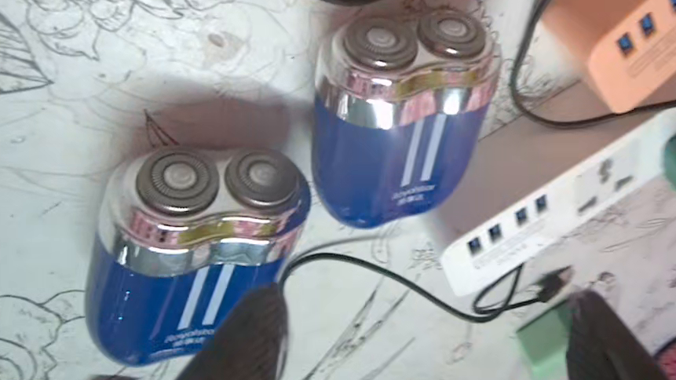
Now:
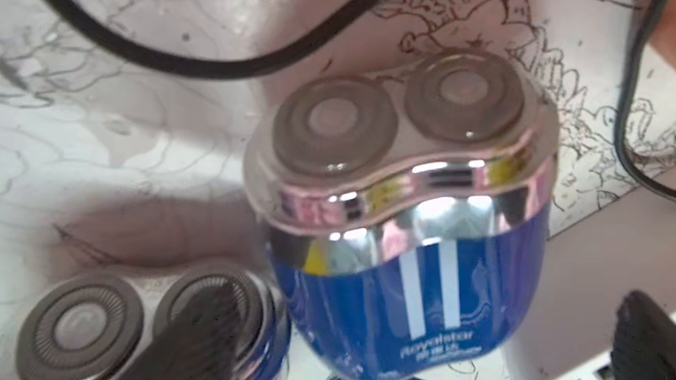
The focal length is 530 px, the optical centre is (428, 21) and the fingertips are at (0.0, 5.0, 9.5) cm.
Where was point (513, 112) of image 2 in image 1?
[480, 44]
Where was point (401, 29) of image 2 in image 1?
out of view
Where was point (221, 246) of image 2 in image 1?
[253, 140]
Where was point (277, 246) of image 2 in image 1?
[337, 111]
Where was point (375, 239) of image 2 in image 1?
[399, 110]
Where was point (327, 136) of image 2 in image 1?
[378, 46]
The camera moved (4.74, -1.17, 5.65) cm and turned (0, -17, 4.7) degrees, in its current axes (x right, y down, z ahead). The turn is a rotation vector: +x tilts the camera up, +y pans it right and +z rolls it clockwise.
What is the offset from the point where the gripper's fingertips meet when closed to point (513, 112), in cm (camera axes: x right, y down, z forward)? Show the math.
Same point in image 1: (480, 44)
Lens distortion: small
Without the rotation = (480, 44) rotated by (0, 17, -4.7) degrees = (650, 34)
Shift in x = 650 - 513 = 137 px
Pixels from centre = 650 - 428 = 222 px
Depth = (focal length * move right - pixels from centre * move ahead) / shift = (530 * 4.74 - 222 * 5.65) / 137 = (2512.2 - 1254.3) / 137 = 1257.9 / 137 = 9.2 cm
Right of the camera = (x - centre x) * depth / focal length = (513 - 428) * 9.2 / 530 = 1.5 cm
Down from the camera = (y - centre y) * depth / focal length = (112 - 21) * 9.2 / 530 = 1.6 cm
From the fingertips = (right, down, depth) - fingertips = (1.5, 1.6, 9.2) - (0.0, 5.0, 9.5) = (1.5, -3.4, -0.3) cm
Between the fingers? no
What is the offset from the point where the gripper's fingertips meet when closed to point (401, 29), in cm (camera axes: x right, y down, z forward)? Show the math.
Same point in image 1: out of view, so can't triangulate
Depth by eye: about 10.7 cm
Right of the camera = (x - centre x) * depth / focal length = (401 - 428) * 10.7 / 530 = -0.5 cm
Down from the camera = (y - centre y) * depth / focal length = (29 - 21) * 10.7 / 530 = 0.2 cm
From the fingertips = (right, down, depth) - fingertips = (-0.5, 0.2, 10.7) - (0.0, 5.0, 9.5) = (-0.5, -4.8, 1.2) cm
Between the fingers? no
